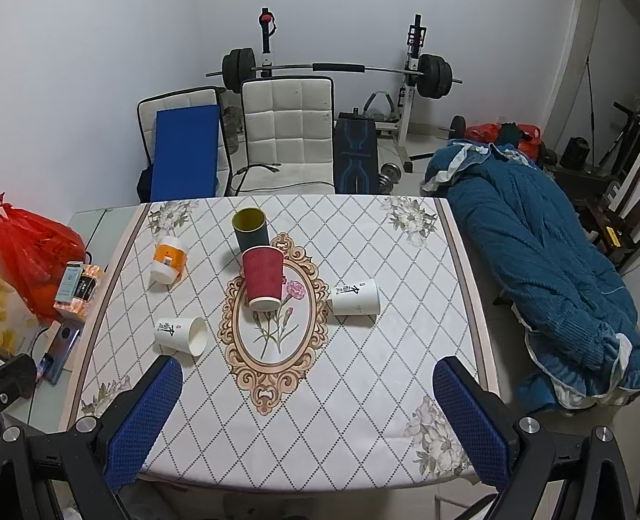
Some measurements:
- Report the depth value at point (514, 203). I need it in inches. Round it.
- ~56 inches
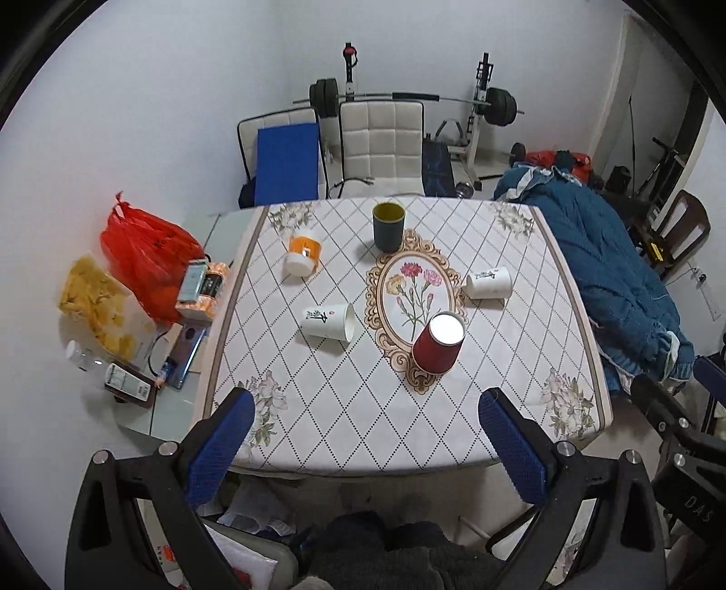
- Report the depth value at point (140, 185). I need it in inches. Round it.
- ~22 inches
